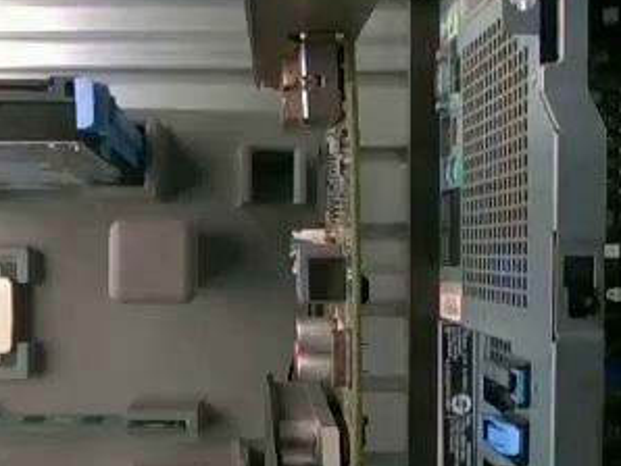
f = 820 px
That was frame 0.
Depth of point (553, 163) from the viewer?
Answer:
approx. 26.4 cm
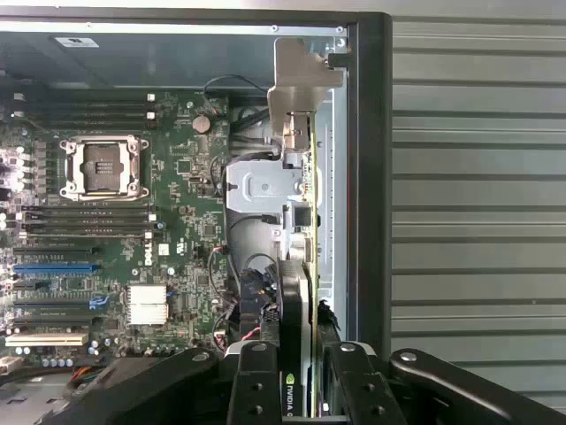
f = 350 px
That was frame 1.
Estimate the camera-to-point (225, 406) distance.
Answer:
approx. 9.8 cm
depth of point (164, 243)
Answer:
approx. 33.1 cm
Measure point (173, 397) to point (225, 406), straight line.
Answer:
approx. 1.8 cm
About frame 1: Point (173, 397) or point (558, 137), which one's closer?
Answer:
point (173, 397)
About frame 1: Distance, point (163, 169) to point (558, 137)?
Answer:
approx. 38.9 cm
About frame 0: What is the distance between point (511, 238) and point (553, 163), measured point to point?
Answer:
approx. 4.9 cm
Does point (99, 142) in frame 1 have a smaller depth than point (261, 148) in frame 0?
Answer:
yes
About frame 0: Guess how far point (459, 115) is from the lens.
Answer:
approx. 37.6 cm
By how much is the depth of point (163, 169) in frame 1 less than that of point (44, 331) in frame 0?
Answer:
7.5 cm
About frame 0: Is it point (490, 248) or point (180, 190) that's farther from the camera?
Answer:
point (180, 190)
